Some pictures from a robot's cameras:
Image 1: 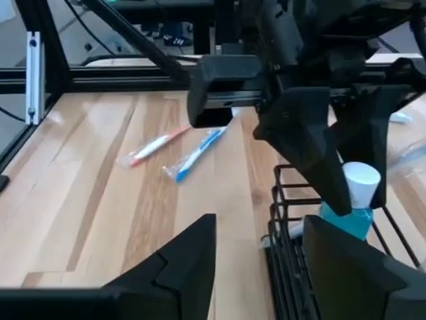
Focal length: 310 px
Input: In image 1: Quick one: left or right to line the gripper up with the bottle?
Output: right
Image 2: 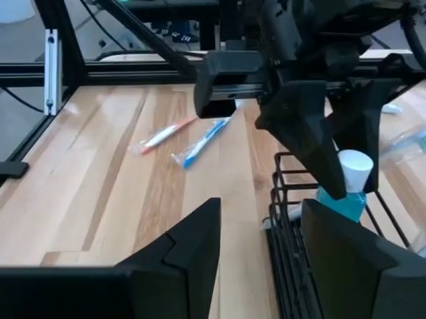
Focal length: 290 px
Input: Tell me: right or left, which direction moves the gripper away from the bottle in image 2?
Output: left
